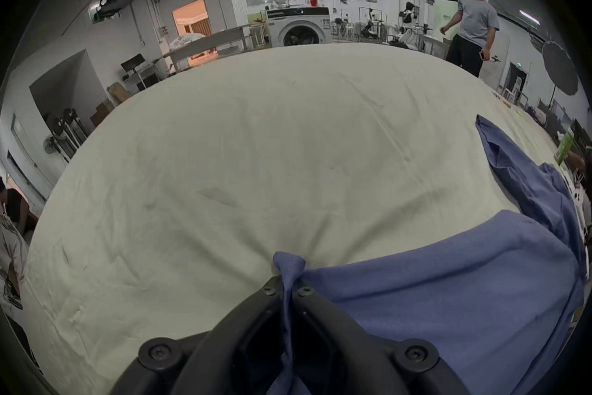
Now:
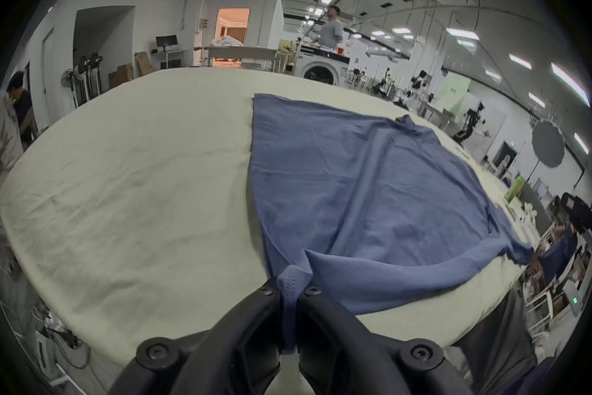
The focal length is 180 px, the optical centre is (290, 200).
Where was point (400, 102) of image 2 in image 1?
[396, 40]
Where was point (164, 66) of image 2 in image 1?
[140, 86]
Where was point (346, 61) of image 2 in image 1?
[325, 11]
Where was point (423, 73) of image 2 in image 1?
[409, 5]
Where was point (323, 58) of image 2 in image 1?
[297, 16]
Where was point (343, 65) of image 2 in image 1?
[323, 17]
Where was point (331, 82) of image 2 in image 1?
[316, 40]
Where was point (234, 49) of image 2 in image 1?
[197, 44]
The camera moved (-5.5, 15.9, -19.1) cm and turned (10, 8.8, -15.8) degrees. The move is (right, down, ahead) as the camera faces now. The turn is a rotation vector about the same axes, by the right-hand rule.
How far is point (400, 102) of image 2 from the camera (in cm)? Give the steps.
In image 1: (396, 40)
Lens distortion: too large to triangulate
Estimated depth ≈ 392.7 cm
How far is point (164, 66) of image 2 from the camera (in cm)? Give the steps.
In image 1: (140, 86)
Lens distortion: too large to triangulate
Estimated depth ≈ 349.8 cm
